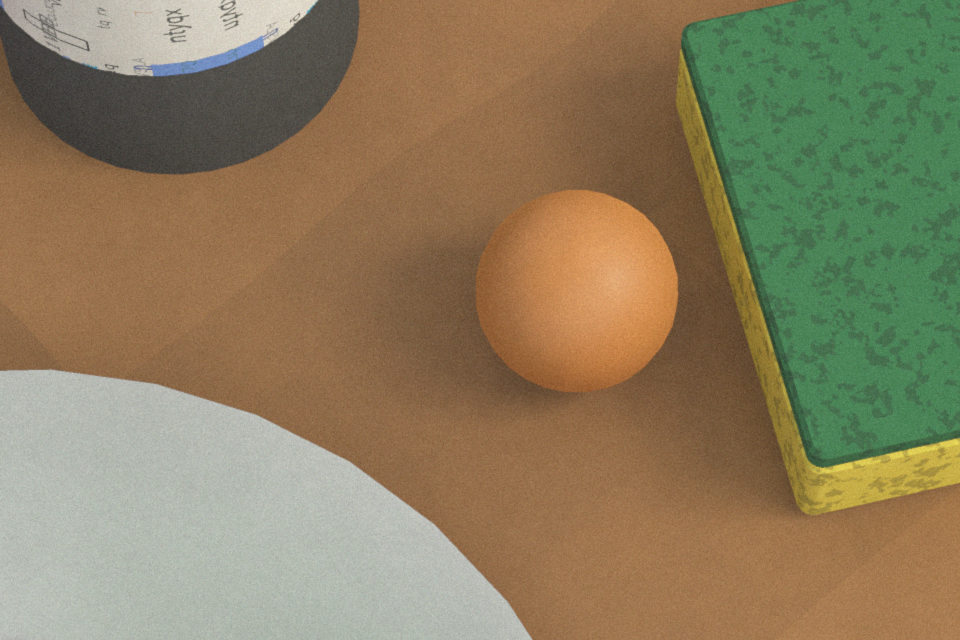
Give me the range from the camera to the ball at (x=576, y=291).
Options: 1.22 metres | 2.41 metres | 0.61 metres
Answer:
0.61 metres
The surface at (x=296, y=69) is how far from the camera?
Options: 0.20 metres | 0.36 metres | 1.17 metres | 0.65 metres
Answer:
0.65 metres
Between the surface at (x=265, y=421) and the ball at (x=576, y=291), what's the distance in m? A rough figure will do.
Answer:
0.07 metres.
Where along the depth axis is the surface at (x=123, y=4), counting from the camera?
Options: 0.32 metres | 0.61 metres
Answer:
0.61 metres
